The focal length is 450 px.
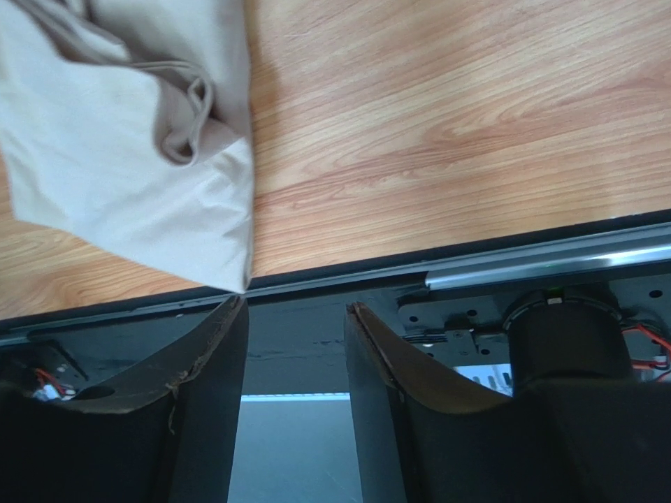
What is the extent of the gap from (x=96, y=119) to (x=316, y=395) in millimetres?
307

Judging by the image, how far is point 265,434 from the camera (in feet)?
1.671

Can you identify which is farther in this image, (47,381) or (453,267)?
(47,381)

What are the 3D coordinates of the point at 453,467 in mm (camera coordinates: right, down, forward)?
(13, 25, 53)

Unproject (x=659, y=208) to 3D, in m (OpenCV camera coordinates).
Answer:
(0.170, -0.023, 0.252)

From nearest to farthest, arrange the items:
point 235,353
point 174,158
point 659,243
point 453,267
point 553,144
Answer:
point 235,353
point 174,158
point 553,144
point 659,243
point 453,267

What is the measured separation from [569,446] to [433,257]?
0.280 metres

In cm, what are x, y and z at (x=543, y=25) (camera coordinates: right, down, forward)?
(9.2, -10.1, 20.8)

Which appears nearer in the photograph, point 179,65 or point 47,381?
point 179,65

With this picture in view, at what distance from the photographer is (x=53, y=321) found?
483mm

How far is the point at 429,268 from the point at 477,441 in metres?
0.273

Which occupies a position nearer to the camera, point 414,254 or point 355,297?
point 414,254

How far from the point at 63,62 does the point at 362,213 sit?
18.9 cm

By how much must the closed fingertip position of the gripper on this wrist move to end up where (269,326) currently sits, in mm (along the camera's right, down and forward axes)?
(-44, 48, 237)

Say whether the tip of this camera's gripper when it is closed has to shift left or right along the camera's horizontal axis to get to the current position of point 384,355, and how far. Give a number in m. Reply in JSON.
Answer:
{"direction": "right", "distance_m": 0.024}

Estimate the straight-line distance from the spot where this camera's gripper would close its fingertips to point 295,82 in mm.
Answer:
149

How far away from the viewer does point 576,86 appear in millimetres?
221

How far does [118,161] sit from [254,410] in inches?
12.20

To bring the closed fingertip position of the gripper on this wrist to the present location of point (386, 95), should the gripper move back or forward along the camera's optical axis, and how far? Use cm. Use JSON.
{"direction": "forward", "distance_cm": 9.3}

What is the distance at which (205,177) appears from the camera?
26.5 cm

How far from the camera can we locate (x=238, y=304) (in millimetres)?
130

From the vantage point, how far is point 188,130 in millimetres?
230

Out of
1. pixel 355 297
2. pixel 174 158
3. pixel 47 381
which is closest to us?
pixel 174 158

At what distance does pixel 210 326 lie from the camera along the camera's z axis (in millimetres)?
109

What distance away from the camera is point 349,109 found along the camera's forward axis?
0.252 m

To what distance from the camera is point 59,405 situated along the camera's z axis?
39mm

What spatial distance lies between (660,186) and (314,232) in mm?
194
